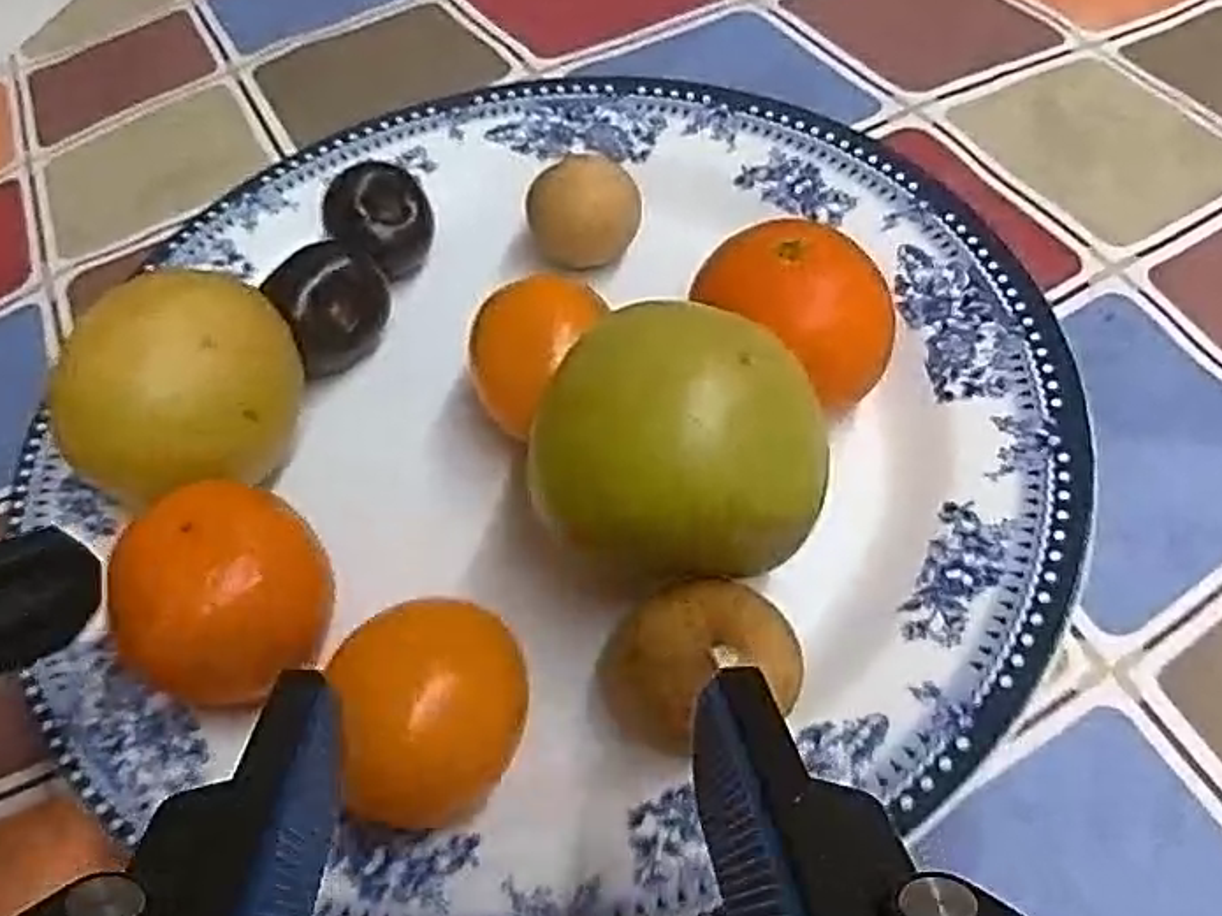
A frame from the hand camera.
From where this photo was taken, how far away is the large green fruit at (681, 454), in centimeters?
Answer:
15.7 cm or so.
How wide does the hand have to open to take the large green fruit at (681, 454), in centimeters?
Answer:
Best guess: 4.6 cm.
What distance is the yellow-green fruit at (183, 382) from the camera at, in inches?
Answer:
7.4 in from the camera.
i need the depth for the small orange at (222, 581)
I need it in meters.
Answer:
The camera is 0.168 m from the small orange at (222, 581).
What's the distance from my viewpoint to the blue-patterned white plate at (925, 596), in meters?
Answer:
Around 0.171 m.
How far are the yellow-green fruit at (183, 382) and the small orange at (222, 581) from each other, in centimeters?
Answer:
It's about 4.0 cm.
